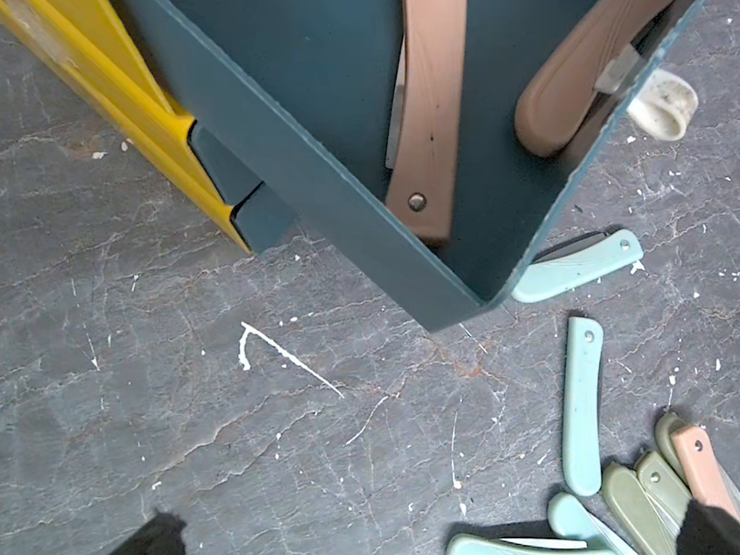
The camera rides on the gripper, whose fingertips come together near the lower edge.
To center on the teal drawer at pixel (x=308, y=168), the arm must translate left.
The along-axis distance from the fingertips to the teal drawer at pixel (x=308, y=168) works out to 4.7 centimeters.
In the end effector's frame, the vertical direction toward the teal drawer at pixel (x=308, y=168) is up.
